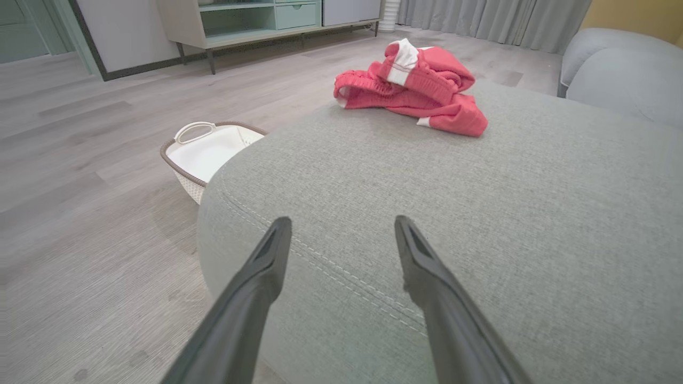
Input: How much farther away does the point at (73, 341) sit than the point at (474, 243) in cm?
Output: About 25.3 centimeters.
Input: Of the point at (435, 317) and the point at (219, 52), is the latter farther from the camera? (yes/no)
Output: yes
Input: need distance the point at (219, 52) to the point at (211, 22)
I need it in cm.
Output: Looks like 38.1 centimeters.
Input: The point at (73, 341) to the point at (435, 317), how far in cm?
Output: Close to 64.4 centimeters.
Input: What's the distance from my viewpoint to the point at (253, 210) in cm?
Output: The point at (253, 210) sits about 21.2 centimeters away.
